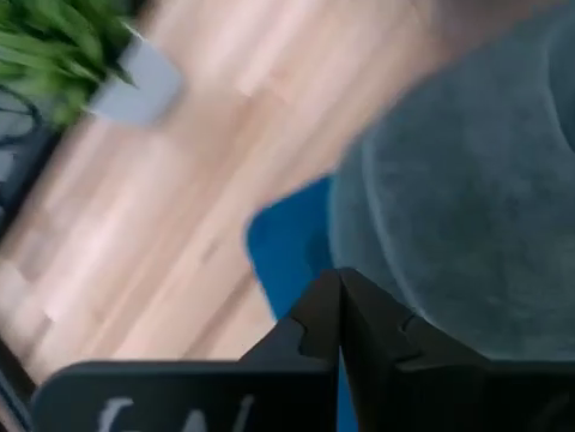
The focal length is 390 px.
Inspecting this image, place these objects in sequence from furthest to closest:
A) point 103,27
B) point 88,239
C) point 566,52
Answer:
point 88,239
point 103,27
point 566,52

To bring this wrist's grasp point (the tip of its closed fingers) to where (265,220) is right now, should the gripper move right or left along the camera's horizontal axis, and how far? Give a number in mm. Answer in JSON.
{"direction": "left", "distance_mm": 28}

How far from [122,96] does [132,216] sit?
0.346 feet

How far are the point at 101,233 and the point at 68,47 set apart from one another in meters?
0.171

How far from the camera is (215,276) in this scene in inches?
12.31

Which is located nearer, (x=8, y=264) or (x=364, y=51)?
(x=364, y=51)

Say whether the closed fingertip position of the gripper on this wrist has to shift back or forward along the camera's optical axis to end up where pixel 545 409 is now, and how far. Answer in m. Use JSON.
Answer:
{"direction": "back", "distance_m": 0.075}

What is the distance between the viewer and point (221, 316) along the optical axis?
1.005 ft

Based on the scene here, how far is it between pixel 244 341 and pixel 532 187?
0.222 meters

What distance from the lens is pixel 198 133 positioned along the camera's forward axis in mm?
335

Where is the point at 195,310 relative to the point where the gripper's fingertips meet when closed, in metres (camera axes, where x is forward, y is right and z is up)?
(0.207, -0.088, -0.056)

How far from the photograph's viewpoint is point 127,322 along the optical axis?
33.9cm

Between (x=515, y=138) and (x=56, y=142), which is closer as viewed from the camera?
(x=515, y=138)

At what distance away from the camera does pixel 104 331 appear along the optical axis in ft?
1.138

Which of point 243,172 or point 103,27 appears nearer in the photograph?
point 103,27

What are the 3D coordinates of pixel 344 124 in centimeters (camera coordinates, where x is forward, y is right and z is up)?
(28.7, 4.2, 6.8)

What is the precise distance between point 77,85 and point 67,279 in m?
0.194

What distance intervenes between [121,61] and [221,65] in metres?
0.086

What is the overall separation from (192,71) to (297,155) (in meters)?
0.131

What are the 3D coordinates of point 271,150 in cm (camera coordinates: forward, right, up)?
(30.7, -1.2, 5.1)

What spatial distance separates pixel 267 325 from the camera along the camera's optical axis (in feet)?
0.953

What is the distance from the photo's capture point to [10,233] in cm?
40.6

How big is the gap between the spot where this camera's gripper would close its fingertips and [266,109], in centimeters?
23.2

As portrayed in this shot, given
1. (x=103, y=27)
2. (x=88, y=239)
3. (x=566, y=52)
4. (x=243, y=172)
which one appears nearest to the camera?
(x=566, y=52)

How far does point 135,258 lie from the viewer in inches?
13.53

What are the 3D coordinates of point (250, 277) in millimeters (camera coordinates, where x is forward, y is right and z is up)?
(301, -28, -48)

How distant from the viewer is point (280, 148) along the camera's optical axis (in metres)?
0.305
